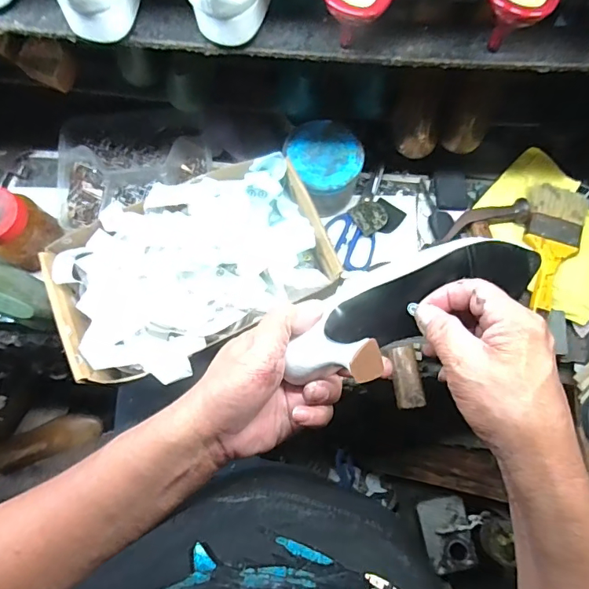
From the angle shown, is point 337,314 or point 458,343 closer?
point 458,343

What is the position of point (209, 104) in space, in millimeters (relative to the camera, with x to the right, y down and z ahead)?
(-135, -301, 731)

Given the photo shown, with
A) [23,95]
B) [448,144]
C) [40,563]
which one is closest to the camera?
[40,563]

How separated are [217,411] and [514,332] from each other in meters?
0.197

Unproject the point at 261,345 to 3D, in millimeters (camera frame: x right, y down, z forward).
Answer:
(-22, 35, 317)

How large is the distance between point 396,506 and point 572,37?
1.096 metres

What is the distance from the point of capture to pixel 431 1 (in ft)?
1.922

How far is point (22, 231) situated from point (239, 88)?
38.8cm

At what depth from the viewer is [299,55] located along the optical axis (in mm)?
418

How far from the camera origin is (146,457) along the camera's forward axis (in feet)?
1.008

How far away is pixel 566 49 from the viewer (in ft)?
1.342

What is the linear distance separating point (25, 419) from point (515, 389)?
41.55 inches

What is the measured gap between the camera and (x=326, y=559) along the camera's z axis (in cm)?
28.6

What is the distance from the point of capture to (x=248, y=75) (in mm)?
721

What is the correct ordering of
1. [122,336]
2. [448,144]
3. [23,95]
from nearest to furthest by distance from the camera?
1. [122,336]
2. [448,144]
3. [23,95]

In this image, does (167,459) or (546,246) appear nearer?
(167,459)

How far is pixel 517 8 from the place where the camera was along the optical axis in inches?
14.19

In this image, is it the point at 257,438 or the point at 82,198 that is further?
the point at 82,198

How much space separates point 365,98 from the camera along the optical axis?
0.606 meters

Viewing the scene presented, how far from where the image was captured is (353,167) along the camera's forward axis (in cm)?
60.0

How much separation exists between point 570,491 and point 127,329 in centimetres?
44.9

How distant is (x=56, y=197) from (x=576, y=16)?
0.634m

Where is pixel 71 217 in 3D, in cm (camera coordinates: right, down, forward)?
(-31.1, -10.7, 64.4)
